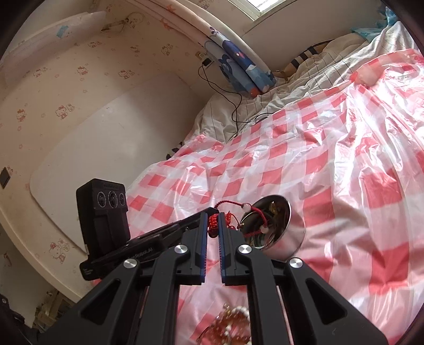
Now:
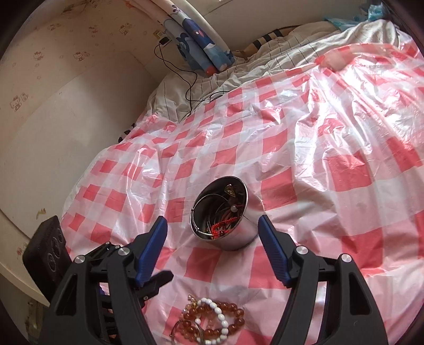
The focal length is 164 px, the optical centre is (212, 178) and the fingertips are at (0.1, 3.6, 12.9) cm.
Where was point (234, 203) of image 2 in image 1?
[278, 219]
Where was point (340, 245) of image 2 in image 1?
[370, 259]
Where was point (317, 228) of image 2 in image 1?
[350, 243]
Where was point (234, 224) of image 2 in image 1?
[276, 238]
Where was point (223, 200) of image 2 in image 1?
[268, 217]
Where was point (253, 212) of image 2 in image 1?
[295, 229]
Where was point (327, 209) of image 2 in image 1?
[361, 225]
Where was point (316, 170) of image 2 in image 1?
[352, 188]
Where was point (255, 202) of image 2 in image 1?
[297, 219]
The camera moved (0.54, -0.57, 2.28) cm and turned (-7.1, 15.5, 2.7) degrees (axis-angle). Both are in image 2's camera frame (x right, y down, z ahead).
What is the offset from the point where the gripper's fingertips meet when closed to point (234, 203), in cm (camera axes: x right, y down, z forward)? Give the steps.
Same point in image 1: (278, 219)
Lens distortion: small
Corrected for the turn = (278, 219) rotated by (7.1, -15.5, -2.7) degrees = (231, 194)
Parallax in y = 194 - 203 = -9 px, too small to triangulate
Depth ≈ 23.2 cm
Right of the camera = (x - centre x) · depth / focal length = (234 - 212) · 23.2 / 164 = 3.1 cm
Down from the camera = (y - centre y) · depth / focal length = (203 - 178) · 23.2 / 164 = 3.5 cm
From the fingertips = (right, down, depth) - fingertips = (3.1, 3.5, 23.2) - (0.1, 3.6, 12.9) = (3.0, -0.1, 10.3) cm
If I closed now, would that point be between the fingertips? no
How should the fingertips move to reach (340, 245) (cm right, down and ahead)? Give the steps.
Same point in image 1: (370, 259)
Lens distortion: too large to triangulate
Depth ≈ 11.7 cm
Right of the camera ≈ 12.9 cm
Down from the camera ≈ 6.8 cm
From the fingertips = (right, down, depth) - fingertips = (12.9, 6.8, 11.7) - (0.1, 3.6, 12.9) = (12.8, 3.2, -1.2) cm
If I closed now, would that point be between the fingertips? no
